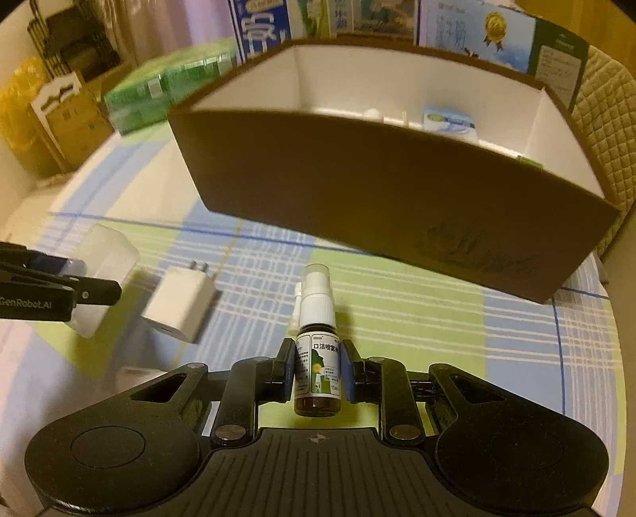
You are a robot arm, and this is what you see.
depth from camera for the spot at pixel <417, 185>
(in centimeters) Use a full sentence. The spot at pixel <417, 185> has a depth from the camera of 16.9 cm.
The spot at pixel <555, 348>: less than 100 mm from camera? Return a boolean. false
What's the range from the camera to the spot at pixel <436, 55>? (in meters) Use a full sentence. The distance from the camera to the spot at pixel <436, 55> is 0.264 m.
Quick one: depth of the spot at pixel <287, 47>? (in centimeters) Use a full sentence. Measured from the camera, the spot at pixel <287, 47> is 31.1 cm away.
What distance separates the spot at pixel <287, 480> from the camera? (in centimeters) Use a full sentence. The distance between the lens and the spot at pixel <287, 480> is 4.4 cm.
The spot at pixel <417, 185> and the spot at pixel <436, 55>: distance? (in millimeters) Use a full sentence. In the real scene, the spot at pixel <417, 185> and the spot at pixel <436, 55> are separated by 244 mm, point to point.
